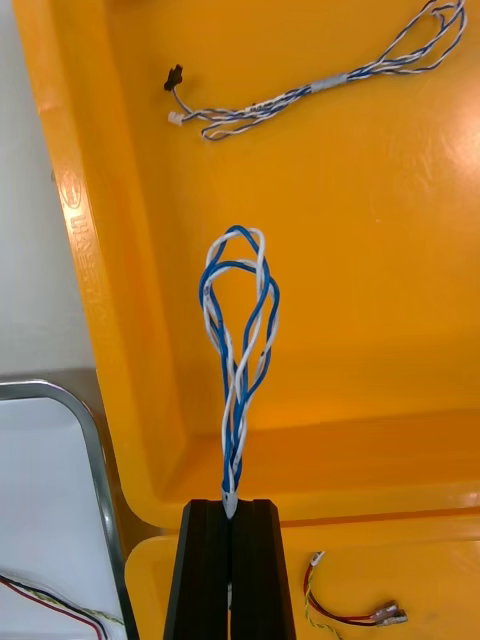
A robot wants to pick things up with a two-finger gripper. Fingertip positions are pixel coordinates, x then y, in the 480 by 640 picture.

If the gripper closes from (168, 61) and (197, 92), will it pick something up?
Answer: Yes

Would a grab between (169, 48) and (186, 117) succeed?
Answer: Yes

